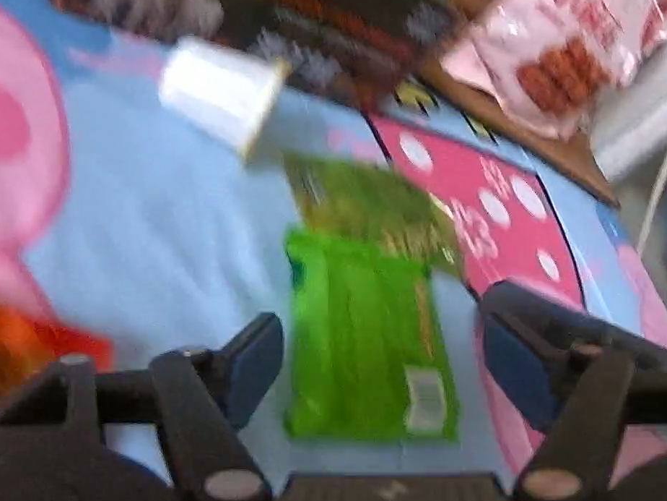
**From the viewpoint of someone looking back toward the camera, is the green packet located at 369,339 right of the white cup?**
No.

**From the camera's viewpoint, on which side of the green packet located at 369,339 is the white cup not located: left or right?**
Right.

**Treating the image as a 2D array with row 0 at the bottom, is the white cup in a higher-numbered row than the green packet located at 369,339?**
Yes.

